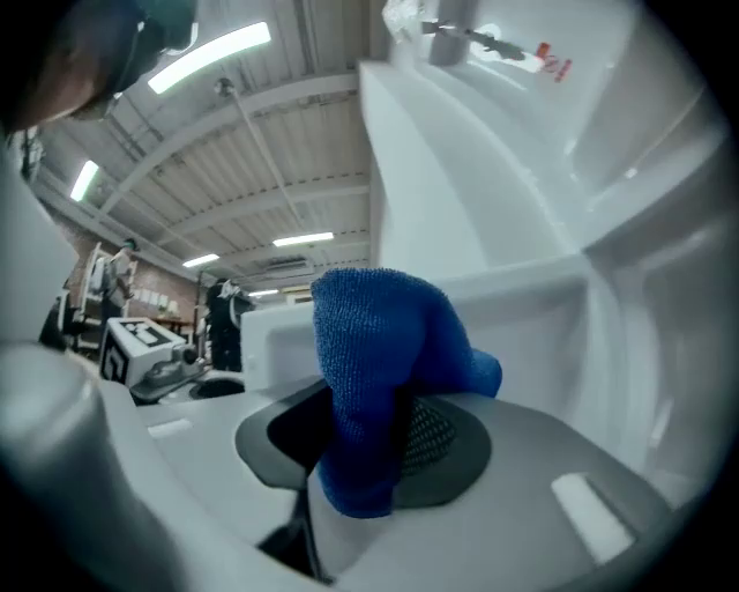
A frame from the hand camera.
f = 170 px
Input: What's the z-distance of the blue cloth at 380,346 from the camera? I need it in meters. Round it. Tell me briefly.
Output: About 0.08 metres from the camera.
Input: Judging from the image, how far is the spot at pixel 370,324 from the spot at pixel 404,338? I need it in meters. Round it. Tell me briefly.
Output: About 0.02 metres.
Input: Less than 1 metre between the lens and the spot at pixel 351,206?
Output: no
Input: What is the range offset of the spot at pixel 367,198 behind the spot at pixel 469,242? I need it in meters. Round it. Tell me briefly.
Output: Estimated 2.70 metres.
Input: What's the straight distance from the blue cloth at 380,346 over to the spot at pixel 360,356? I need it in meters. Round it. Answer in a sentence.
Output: I get 0.01 metres.
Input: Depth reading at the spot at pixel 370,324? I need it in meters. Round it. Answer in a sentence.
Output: I'd estimate 0.08 metres.
